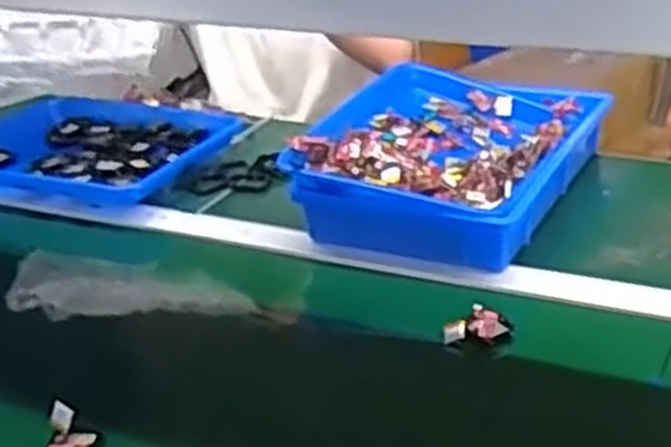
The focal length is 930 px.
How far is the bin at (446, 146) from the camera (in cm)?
104.3
